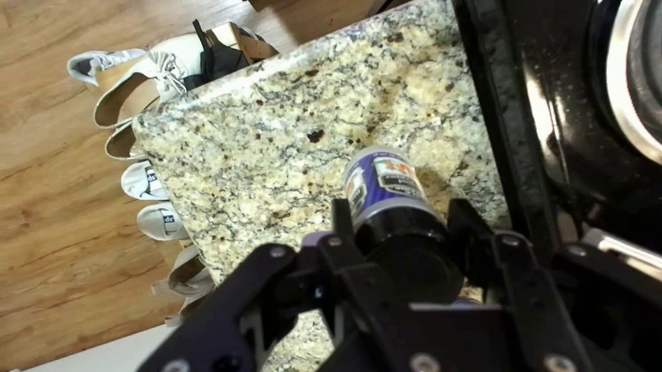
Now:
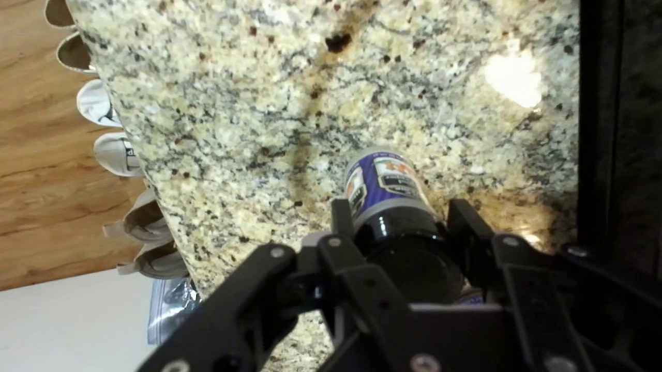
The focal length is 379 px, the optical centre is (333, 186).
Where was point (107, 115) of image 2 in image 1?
[146, 191]
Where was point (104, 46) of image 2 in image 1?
[161, 159]
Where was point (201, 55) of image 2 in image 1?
[225, 156]
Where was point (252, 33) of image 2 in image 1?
[257, 137]
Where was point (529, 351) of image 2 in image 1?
on the gripper
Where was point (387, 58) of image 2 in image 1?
[350, 141]
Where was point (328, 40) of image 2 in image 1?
[308, 135]
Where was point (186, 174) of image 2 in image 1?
[222, 238]
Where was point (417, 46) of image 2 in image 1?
[370, 131]
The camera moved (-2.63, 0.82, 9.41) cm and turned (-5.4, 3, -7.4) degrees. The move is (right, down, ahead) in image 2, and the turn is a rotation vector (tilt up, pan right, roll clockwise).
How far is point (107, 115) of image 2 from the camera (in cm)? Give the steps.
Same point in image 1: (146, 191)
Lens distortion: small
With the camera's turn undone = (146, 191) rotated by (5.4, -3, 7.4) degrees = (123, 129)
Disparity in x = 123 - 107 = 16 px
Pixels from centre = 123 - 333 = -210 px
Depth = (focal length * move right - pixels from centre * move ahead) / disparity = (379 * (-2.63) - (-210) * 9.41) / 16 = (-996.77 - (-1976.1)) / 16 = 979.33 / 16 = 61.2 cm
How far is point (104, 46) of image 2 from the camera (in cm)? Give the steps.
Same point in image 1: (161, 159)
Lens distortion: small
With the camera's turn undone = (161, 159) rotated by (5.4, -3, 7.4) degrees = (141, 97)
Disparity in y = 97 - 46 = 51 px
Pixels from centre = 97 - 186 = -89 px
Depth = (focal length * move down - pixels from centre * move ahead) / disparity = (379 * 0.82 - (-89) * 9.41) / 51 = (310.78 - (-837.49)) / 51 = 1148.27 / 51 = 22.5 cm
